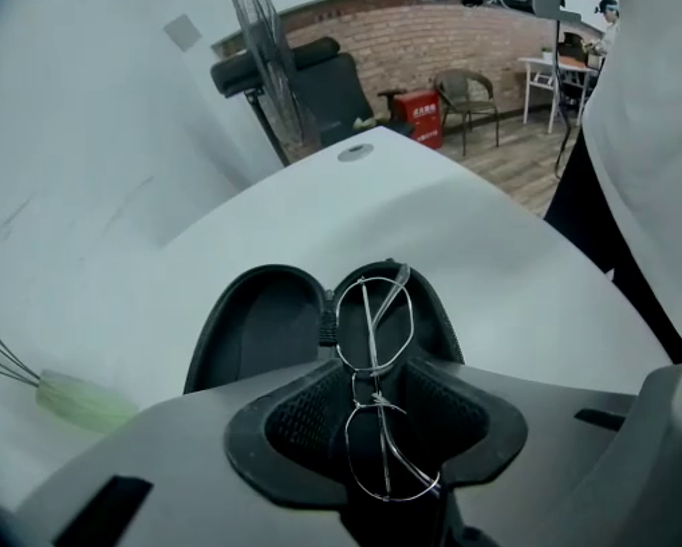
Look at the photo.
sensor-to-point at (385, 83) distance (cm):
125
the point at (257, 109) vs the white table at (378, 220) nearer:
white table at (378, 220)
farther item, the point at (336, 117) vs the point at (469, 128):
point at (469, 128)
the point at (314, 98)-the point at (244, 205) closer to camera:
point at (244, 205)
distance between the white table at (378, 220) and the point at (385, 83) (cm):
186
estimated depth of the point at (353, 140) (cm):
37
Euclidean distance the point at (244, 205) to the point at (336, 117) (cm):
132
